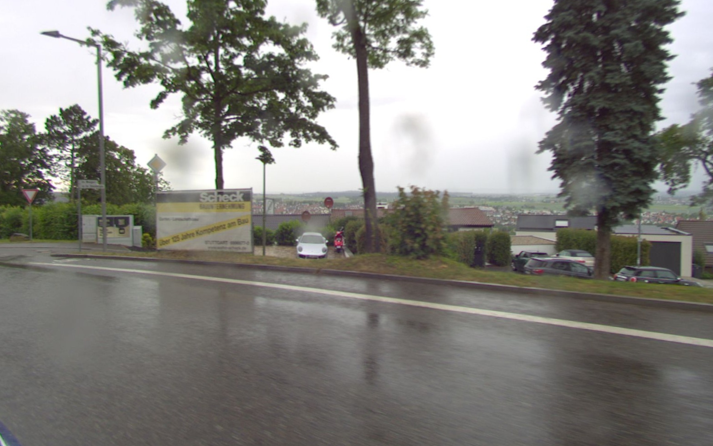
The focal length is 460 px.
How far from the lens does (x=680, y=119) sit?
15.5m

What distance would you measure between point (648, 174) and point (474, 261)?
6.98 m

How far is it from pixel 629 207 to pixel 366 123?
729cm

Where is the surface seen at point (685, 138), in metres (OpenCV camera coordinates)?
(10.68, -2.67, 14.73)

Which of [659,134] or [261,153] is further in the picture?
[261,153]

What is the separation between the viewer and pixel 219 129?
13617mm

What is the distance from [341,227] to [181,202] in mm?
20638

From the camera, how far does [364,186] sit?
1047cm

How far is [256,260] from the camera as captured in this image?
36.5 feet

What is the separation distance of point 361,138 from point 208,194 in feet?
18.0

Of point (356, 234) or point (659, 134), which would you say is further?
point (356, 234)

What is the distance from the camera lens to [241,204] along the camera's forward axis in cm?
1297

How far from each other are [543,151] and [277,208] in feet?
32.7

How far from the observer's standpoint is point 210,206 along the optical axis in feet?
43.8

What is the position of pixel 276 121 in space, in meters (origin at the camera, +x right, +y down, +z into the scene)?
(-2.47, -3.06, 14.07)

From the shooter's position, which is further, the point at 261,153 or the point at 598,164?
the point at 261,153

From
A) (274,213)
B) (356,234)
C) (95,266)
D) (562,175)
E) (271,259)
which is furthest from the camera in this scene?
(356,234)

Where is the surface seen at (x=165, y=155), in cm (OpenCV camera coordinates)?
(-596, -204, 1422)

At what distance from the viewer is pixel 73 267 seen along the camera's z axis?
1236cm

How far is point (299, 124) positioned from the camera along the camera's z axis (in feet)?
53.2

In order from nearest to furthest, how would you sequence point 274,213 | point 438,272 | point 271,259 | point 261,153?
point 438,272 < point 271,259 < point 261,153 < point 274,213

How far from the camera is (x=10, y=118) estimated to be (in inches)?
2312

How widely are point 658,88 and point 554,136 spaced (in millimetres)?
2961
